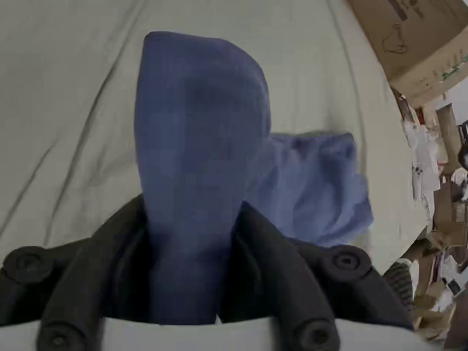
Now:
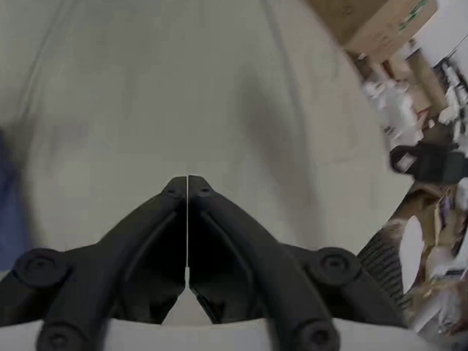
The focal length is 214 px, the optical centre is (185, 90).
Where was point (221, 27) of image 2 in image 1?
[299, 35]
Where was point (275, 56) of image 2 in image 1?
[339, 74]
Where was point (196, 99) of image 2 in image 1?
[280, 92]
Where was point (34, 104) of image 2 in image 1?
[134, 55]
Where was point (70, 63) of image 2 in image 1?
[174, 28]
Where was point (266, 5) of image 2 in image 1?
[333, 26]
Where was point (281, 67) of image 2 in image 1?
[343, 86]
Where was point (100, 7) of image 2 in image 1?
out of view
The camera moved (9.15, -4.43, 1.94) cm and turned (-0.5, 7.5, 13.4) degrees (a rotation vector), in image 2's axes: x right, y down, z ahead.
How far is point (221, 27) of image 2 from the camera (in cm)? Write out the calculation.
Same point in image 1: (299, 35)
Lens distortion: too large to triangulate
Depth by eye ≈ 45.4 cm
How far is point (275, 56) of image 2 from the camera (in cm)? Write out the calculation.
Same point in image 1: (339, 74)
Lens distortion: too large to triangulate
Depth by eye ≈ 46.7 cm
